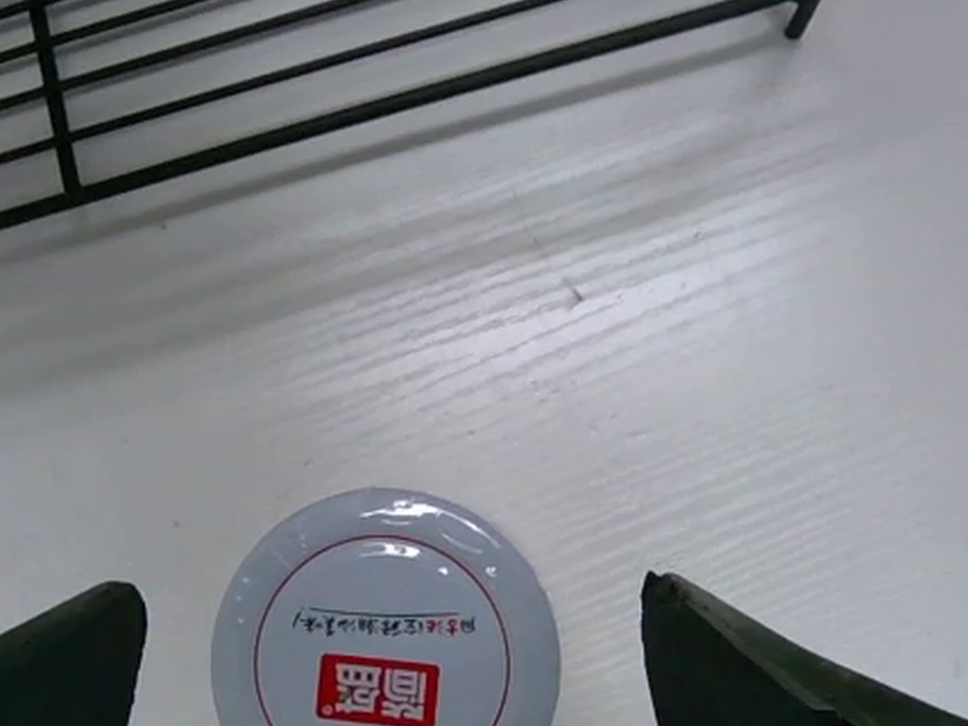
The Euclidean distance from the gripper fingertips to the white-lidded jar at (386, 663) is 1.2 centimeters.
